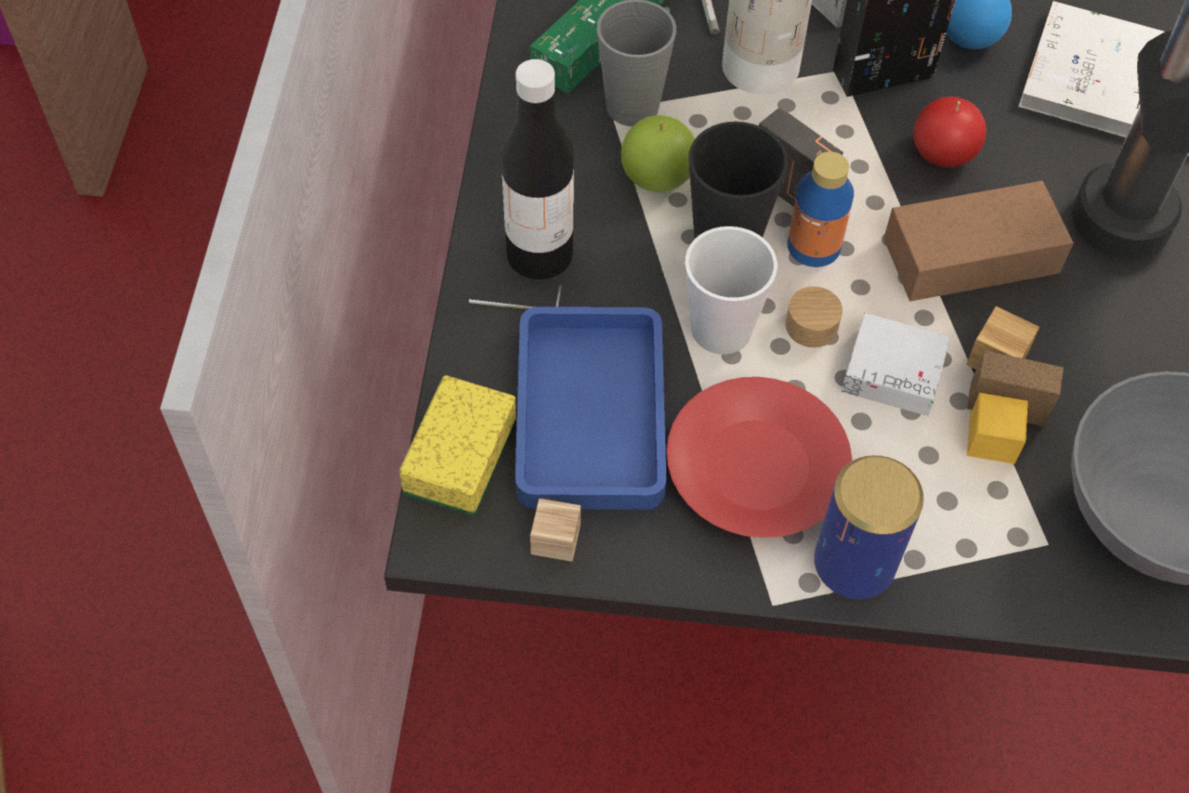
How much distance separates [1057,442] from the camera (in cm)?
132.8

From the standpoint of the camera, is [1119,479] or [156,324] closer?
[1119,479]

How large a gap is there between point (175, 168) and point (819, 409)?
1642mm

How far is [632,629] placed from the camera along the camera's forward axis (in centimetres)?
221.5

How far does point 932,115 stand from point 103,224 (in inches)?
62.47

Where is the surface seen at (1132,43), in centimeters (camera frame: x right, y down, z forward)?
(52.8, -34.6, 154.6)

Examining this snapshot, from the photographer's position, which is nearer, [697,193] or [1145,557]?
[1145,557]

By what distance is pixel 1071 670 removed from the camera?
2.191 meters

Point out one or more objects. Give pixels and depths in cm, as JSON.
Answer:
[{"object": "tray", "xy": [591, 408], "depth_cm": 133.5}, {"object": "box", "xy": [1018, 383], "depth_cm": 129.5}]

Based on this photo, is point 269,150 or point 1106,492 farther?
point 1106,492

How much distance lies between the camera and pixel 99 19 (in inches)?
98.93

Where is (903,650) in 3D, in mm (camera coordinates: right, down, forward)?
(431, 355, 2203)

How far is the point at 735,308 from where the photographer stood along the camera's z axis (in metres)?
1.294

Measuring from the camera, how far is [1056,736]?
2.140m

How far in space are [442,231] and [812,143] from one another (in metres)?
0.774

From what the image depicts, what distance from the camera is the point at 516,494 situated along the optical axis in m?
1.294

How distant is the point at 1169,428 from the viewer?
130.6 cm

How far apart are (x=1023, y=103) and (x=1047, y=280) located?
0.682ft
